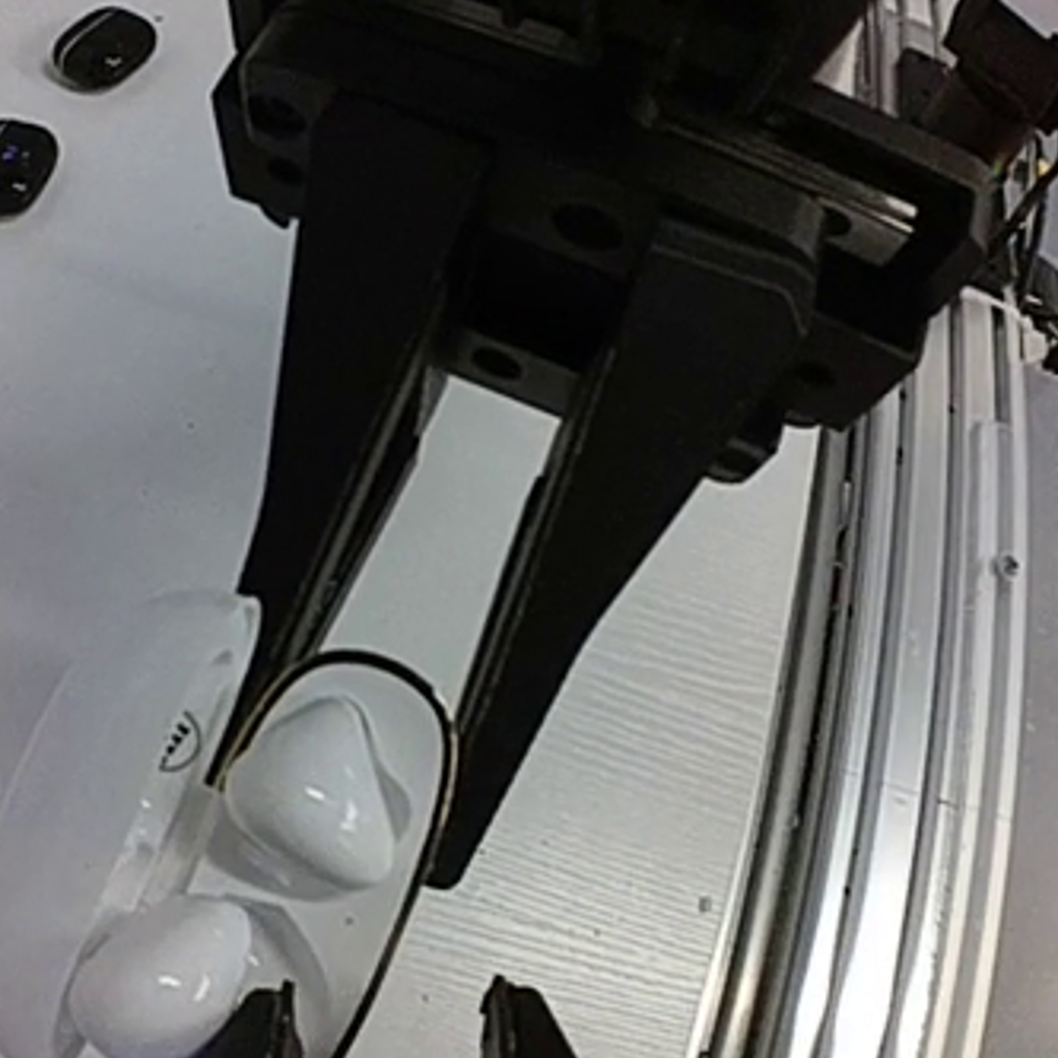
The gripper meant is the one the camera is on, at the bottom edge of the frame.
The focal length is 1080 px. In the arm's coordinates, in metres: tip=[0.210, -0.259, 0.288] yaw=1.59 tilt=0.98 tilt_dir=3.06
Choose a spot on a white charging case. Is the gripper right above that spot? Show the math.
White charging case: at (96, 783)
Going straight down, the gripper lands at: (387, 1036)
Error right in the image ≈ -0.029 m
Error up in the image ≈ 0.022 m
Image right, in the arm's axes = (cos(yaw), sin(yaw)) = (cos(1.59), sin(1.59)) = (-0.019, 1.000)
Image up, in the arm's axes = (-sin(yaw), cos(yaw)) = (-1.000, -0.019)
Move = error right · image right + error up · image up = -0.029 · (-0.019, 1.000) + 0.022 · (-1.000, -0.019) = (-0.021, -0.029) m
New position = tip + move = (0.210, -0.259) + (-0.021, -0.029) = (0.189, -0.288) m
Distance to move = √((-0.021)² + (-0.029)²) = 0.036 m
Lined up (within 0.02 m)? 0.036 ≥ 0.02, so no
